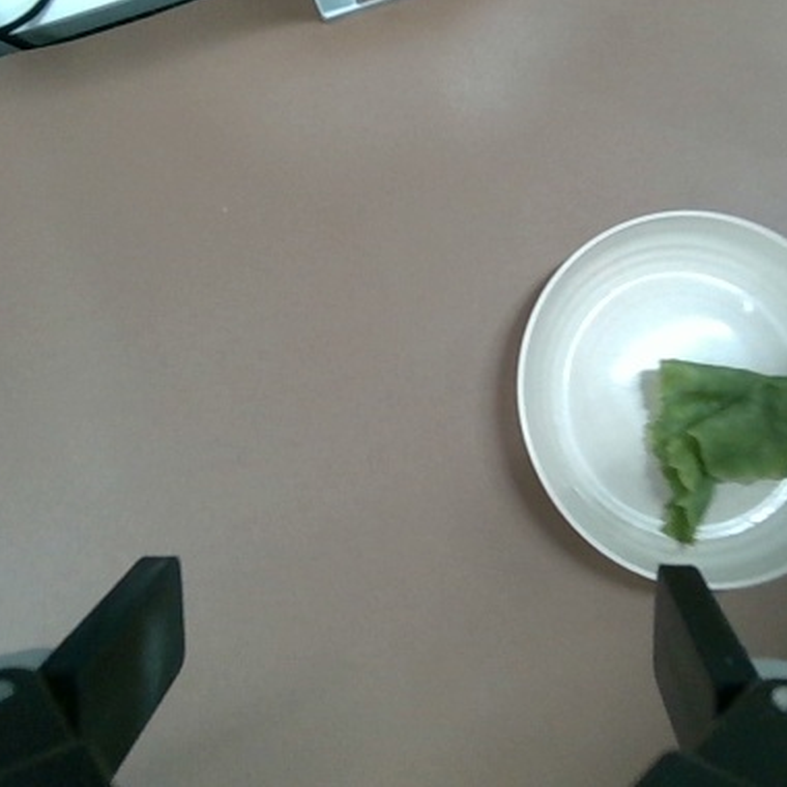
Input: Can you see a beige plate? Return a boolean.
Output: true
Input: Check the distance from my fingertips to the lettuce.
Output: about 11.7 in
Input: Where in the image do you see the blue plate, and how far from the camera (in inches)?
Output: No blue plate in view, so I can't say.
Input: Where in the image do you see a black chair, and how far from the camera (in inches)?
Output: The camera can't see the black chair from here.
